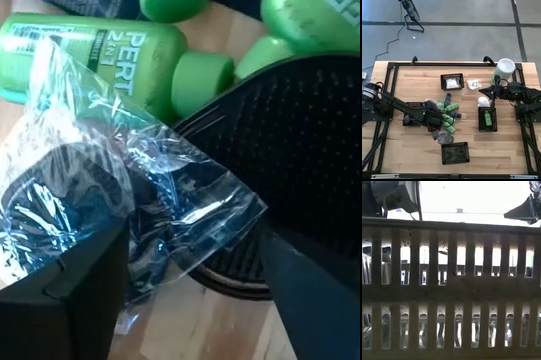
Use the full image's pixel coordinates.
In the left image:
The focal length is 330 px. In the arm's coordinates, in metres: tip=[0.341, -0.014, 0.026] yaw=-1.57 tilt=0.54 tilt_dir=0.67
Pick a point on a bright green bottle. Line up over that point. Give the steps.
Bright green bottle: at (93, 55)
Spot straight below the gripper: (195, 239)
Gap right in the picture: about -0.035 m
Gap up in the picture: about 0.066 m
Picture right, in the arm's axes = (cos(yaw), sin(yaw)) = (cos(-1.57), sin(-1.57)) = (0.001, -1.000)
Picture up, in the arm's axes = (-sin(yaw), cos(yaw)) = (1.000, 0.001)
Move = gap right * picture right + gap up * picture up = -0.035 * (0.001, -1.000) + 0.066 * (1.000, 0.001) = (0.066, 0.035) m
New position = tip + move = (0.341, -0.014) + (0.066, 0.035) = (0.407, 0.021) m
Distance to move = sqrt(0.066^2 + 0.035^2) = 0.075 m
Lined up already (within 0.02 m)? 0.075 >= 0.02, so no
